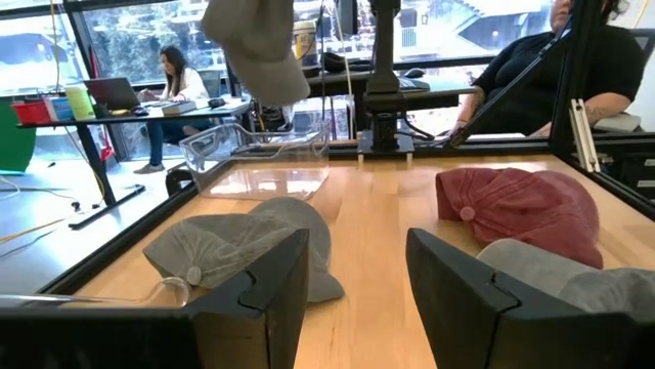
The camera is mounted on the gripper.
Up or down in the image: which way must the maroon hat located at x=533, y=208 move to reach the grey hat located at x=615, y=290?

down

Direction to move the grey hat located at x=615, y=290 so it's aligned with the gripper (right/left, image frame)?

left

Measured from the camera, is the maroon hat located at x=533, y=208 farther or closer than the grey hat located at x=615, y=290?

farther

